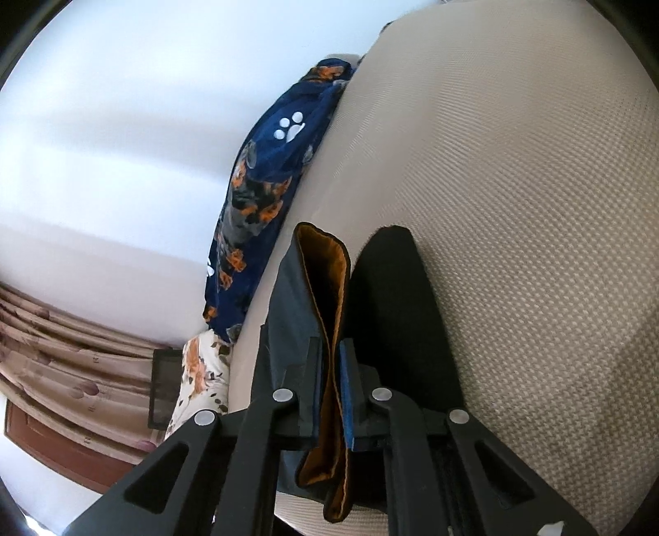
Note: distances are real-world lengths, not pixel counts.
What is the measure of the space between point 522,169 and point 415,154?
10.1 centimetres

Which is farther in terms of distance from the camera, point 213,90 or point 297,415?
point 213,90

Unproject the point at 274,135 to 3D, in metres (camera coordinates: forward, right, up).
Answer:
(0.460, -0.111, 0.304)

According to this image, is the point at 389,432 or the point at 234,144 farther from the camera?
the point at 234,144

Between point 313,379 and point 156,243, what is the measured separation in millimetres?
906

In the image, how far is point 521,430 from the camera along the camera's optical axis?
68 millimetres

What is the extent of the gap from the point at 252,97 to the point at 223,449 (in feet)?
2.170

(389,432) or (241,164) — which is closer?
(389,432)

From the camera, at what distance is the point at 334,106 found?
1.381 ft

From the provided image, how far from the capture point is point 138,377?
105.3cm

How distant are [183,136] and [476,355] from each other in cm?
73.9

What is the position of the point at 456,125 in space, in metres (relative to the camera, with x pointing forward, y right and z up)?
(0.139, 0.092, 0.110)

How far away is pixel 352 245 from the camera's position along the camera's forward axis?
242 mm

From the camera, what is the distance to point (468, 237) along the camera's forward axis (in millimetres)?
123

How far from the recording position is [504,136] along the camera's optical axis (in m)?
0.102

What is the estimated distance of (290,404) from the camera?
76 millimetres

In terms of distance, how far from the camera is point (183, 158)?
0.559 metres

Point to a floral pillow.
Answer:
(197, 379)
